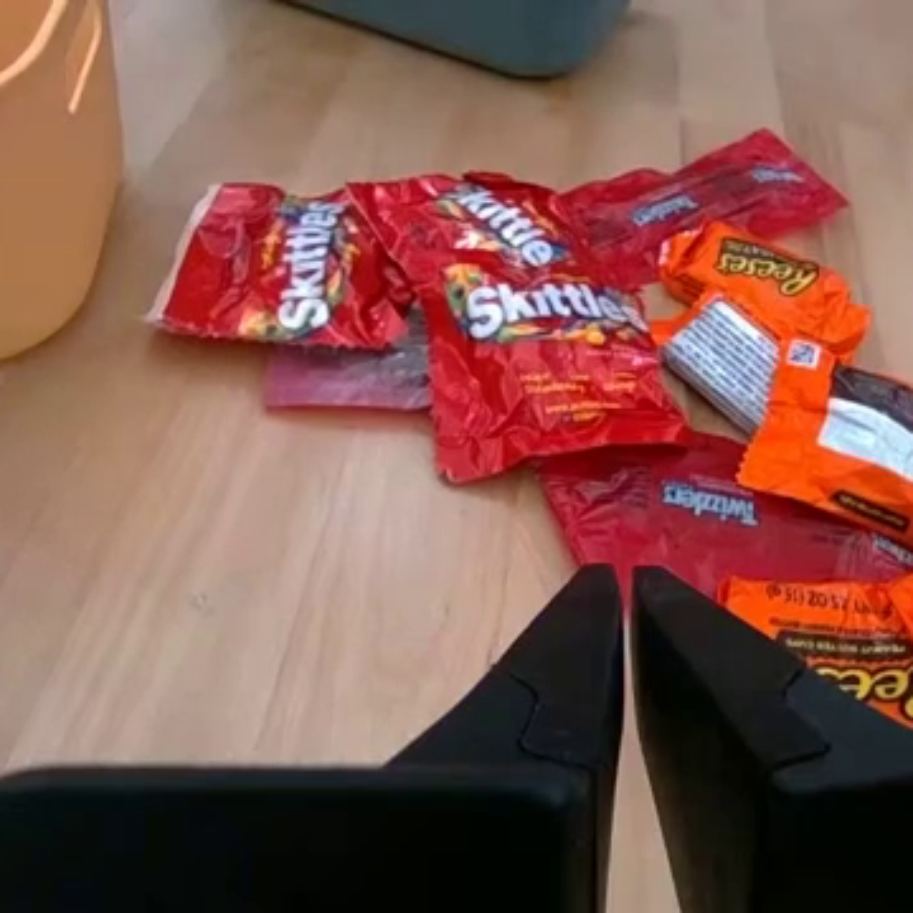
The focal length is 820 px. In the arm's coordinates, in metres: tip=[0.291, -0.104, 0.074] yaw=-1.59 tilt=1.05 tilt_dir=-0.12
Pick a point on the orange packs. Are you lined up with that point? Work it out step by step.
Orange packs: at (855, 434)
Where the gripper would land if it went straight down: (538, 804)
Error right in the picture ≈ 0.079 m
Error up in the picture ≈ 0.090 m
Picture right, in the arm's axes = (cos(yaw), sin(yaw)) = (cos(-1.59), sin(-1.59)) = (-0.019, -1.000)
Picture up, in the arm's axes = (-sin(yaw), cos(yaw)) = (1.000, -0.019)
Move = error right × picture right + error up × picture up = 0.079 × (-0.019, -1.000) + 0.090 × (1.000, -0.019) = (0.088, -0.081) m
Goal = tip + move = (0.291, -0.104) + (0.088, -0.081) = (0.379, -0.185) m
Length of the move = √(0.088² + (-0.081)²) = 0.120 m
Lined up (within 0.02 m)? 0.120 ≥ 0.02, so no
